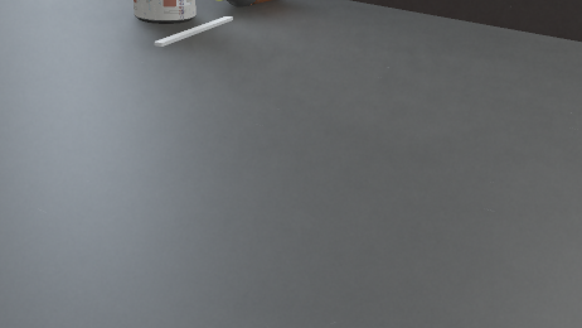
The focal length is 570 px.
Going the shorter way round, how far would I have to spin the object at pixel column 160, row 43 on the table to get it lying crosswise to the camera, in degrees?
68°
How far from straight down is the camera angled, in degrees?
64°
